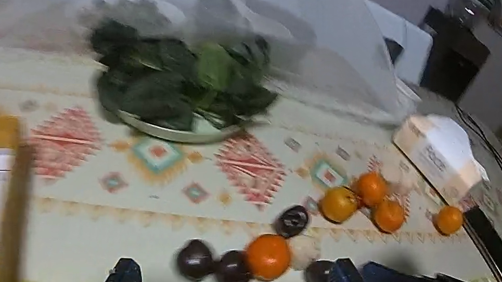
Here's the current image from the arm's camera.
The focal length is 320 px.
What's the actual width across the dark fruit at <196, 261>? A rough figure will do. Approx. 25 millimetres.
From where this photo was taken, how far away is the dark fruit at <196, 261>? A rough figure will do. Approx. 207 millimetres.
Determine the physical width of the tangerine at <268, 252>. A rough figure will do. Approx. 32 millimetres.
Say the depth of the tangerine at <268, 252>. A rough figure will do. Approx. 221 millimetres.
